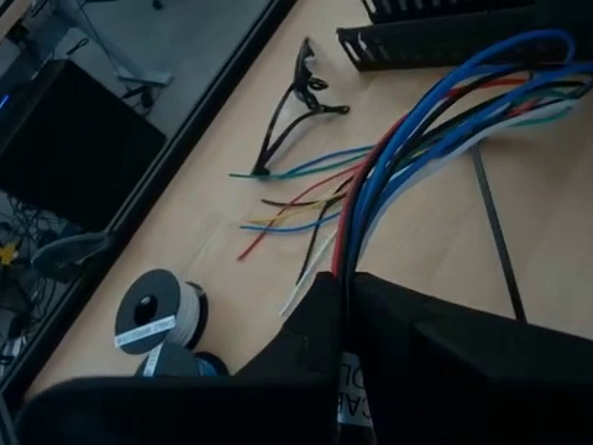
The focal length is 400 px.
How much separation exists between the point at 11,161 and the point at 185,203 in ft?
5.289

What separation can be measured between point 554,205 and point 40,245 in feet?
8.058

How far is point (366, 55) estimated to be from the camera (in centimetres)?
33.3

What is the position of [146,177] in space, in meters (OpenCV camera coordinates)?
(-0.158, -0.048, 0.429)

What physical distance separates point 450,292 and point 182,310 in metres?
0.191

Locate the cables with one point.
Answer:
(433, 136)

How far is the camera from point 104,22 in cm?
346.2

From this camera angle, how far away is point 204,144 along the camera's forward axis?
432mm

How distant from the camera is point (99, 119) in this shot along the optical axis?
5.945ft

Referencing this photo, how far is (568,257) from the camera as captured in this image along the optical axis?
0.206 meters

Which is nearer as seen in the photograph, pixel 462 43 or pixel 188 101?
pixel 462 43

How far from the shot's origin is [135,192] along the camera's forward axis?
42.6 cm

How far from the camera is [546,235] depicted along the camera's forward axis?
0.711 feet

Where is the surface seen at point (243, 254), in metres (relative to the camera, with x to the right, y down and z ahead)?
(-0.042, 0.026, 0.328)

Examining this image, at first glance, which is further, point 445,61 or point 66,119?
point 66,119

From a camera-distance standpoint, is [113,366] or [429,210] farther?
[113,366]

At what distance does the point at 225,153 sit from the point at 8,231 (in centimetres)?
261.9

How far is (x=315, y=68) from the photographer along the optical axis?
1.283 ft
